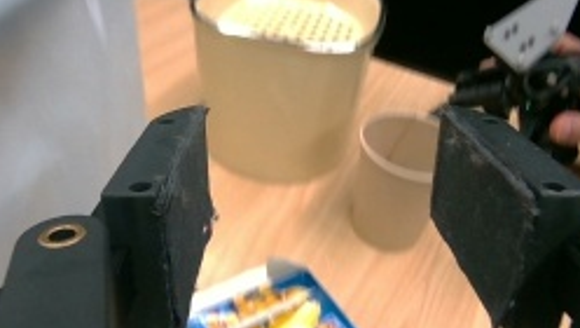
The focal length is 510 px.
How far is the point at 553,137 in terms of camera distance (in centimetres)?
39.8

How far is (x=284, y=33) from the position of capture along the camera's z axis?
1.316 feet

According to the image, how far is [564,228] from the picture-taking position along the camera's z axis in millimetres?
75

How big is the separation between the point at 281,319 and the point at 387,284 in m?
0.10

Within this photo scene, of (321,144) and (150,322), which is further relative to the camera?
(321,144)

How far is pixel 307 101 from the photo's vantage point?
369 mm

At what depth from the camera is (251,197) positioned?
0.41m

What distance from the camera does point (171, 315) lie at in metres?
0.08

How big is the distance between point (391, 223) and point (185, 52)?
13.25 inches

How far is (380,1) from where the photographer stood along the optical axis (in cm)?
40.8

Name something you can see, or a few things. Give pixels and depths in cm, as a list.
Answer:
- beige canister [288,66]: 34.7 cm
- paper cup [394,181]: 32.6 cm

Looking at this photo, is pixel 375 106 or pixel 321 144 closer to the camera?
pixel 321 144

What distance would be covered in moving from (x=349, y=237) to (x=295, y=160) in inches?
2.94

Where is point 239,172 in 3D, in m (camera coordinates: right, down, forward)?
(-0.042, 0.007, 0.423)

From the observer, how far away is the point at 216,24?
0.34 meters

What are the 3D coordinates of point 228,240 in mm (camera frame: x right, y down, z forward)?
(-45, 55, 369)

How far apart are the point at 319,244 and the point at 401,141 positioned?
9.9 cm

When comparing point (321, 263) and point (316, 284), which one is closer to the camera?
point (316, 284)
